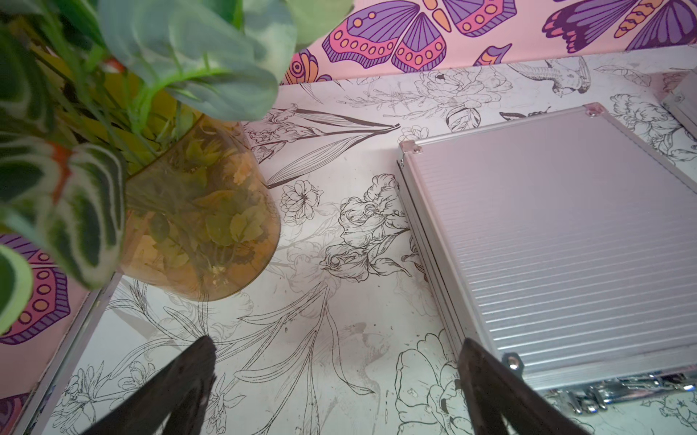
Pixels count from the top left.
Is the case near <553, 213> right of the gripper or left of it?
right
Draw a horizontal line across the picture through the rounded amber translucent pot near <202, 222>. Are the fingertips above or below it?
below
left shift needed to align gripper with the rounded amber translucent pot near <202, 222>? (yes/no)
yes
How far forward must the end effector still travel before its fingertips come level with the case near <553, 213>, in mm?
109 mm
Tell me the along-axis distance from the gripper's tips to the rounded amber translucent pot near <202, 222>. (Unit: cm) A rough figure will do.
10 cm
